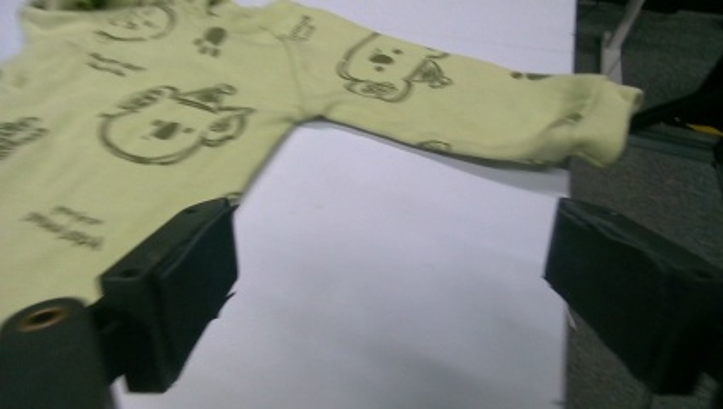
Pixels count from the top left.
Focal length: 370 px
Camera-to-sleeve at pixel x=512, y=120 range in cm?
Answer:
20.4 cm
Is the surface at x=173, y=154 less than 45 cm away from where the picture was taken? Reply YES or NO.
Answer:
YES
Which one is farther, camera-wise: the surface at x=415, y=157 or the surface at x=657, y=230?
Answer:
The surface at x=657, y=230
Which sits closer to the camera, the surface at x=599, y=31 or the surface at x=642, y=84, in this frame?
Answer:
The surface at x=642, y=84
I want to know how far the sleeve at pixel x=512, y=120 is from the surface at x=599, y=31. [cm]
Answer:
177.4 cm
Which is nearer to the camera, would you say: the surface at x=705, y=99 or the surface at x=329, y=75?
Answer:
The surface at x=329, y=75
